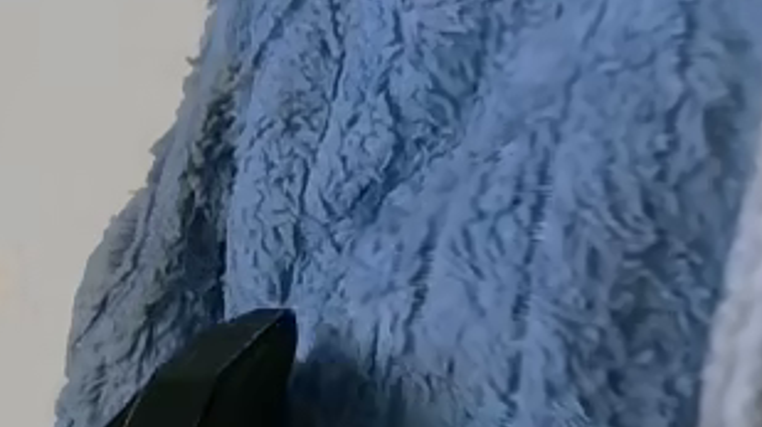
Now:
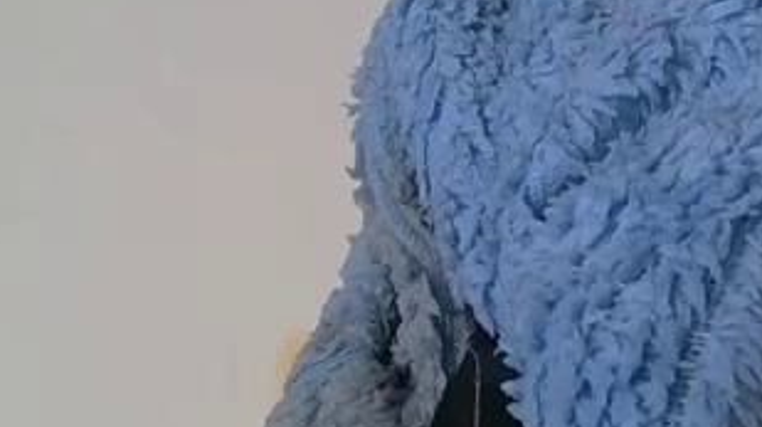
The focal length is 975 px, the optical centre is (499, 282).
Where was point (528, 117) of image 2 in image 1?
moved
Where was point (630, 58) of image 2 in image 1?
moved
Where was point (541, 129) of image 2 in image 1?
moved
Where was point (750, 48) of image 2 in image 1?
moved
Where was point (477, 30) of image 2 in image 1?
moved
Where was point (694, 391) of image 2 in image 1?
moved
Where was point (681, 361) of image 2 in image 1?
moved
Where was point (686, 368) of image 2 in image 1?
moved
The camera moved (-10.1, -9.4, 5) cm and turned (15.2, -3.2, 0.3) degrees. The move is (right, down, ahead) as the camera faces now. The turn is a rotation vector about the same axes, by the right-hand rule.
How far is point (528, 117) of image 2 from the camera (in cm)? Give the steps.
In image 1: it moved, so can't triangulate
Depth by eye ~ 10.8 cm
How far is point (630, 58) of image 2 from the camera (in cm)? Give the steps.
In image 1: it moved, so can't triangulate
Depth by eye ~ 10.3 cm
